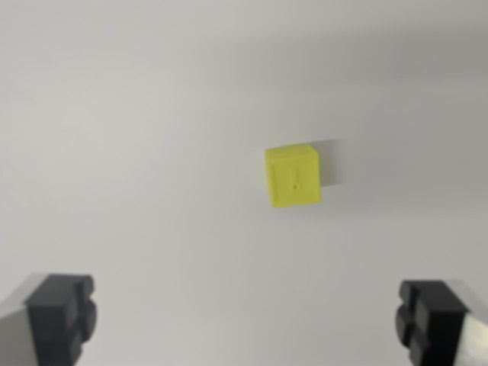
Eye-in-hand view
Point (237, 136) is 0 cm above the work surface.
